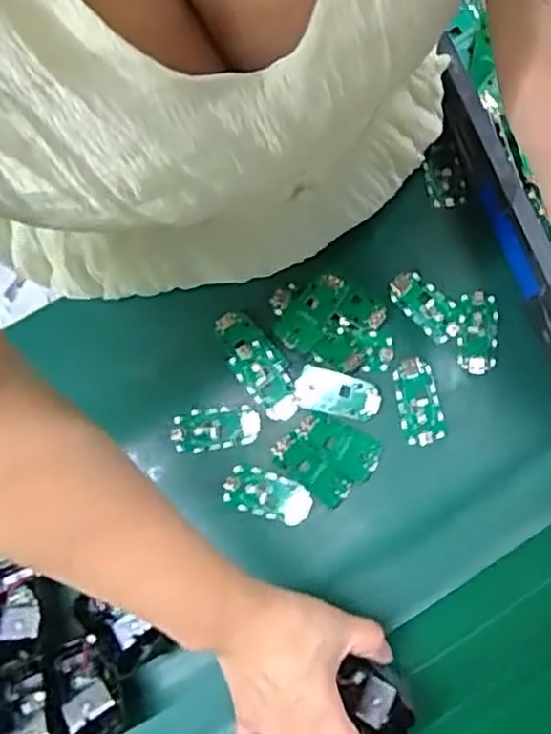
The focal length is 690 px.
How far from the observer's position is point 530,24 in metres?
0.245

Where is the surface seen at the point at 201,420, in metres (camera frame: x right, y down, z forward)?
(-0.050, 0.039, 0.549)

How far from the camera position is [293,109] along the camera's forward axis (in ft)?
0.741

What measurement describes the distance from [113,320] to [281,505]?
0.193 metres

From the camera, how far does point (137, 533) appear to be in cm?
38.1

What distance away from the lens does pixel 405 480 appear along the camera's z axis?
1.668 feet

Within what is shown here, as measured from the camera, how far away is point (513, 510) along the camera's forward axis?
0.489 meters

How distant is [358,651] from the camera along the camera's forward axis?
0.445m

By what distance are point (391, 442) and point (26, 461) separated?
0.262 metres

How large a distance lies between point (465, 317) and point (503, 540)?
0.548ft

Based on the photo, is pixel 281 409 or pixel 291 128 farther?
pixel 281 409

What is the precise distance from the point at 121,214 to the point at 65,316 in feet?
1.023

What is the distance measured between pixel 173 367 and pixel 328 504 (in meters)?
0.160

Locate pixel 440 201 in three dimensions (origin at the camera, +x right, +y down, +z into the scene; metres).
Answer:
(0.138, -0.136, 0.547)

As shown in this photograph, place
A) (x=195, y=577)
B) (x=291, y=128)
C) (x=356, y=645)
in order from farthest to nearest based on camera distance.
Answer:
(x=356, y=645)
(x=195, y=577)
(x=291, y=128)

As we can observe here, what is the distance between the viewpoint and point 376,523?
1.657ft

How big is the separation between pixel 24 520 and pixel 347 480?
232 mm

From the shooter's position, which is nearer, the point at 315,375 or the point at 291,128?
the point at 291,128

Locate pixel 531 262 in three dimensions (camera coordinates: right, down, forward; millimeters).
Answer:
(177, -71, 449)

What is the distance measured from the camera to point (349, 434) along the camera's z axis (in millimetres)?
522

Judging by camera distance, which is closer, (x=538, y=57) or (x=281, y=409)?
(x=538, y=57)

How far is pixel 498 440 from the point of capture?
1.655 ft

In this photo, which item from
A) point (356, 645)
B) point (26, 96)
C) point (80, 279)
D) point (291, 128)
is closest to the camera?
point (26, 96)
